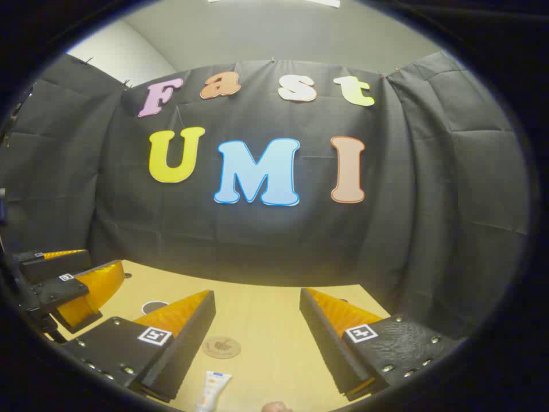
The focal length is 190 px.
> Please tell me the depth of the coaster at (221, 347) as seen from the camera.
293 mm
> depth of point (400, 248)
717 mm
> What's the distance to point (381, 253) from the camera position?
727 mm
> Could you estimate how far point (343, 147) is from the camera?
733 mm
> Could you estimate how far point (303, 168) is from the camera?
742 mm
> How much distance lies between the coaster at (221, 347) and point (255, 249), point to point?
494 mm
